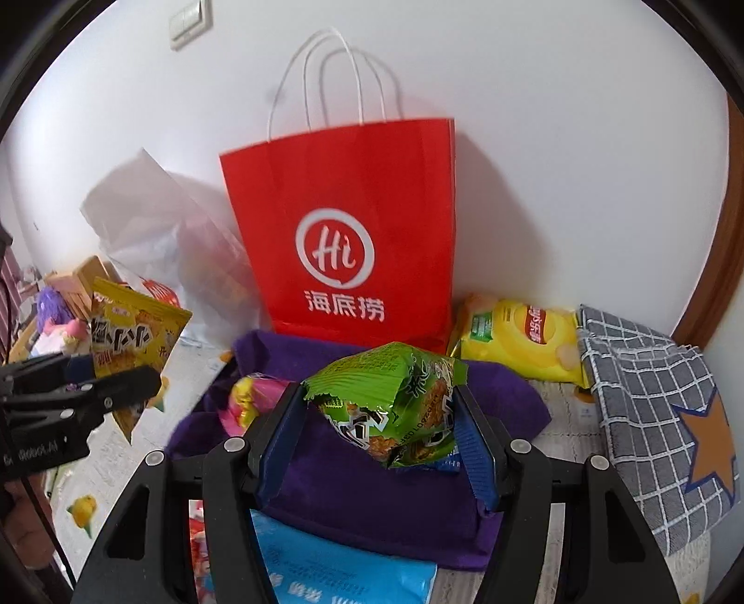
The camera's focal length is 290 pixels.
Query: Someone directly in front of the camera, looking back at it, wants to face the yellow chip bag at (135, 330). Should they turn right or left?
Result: Right.
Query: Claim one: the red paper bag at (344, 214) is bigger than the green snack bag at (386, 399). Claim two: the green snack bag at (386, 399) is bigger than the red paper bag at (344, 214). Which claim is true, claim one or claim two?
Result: Claim one.
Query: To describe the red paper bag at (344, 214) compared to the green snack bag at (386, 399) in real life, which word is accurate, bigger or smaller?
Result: Bigger.
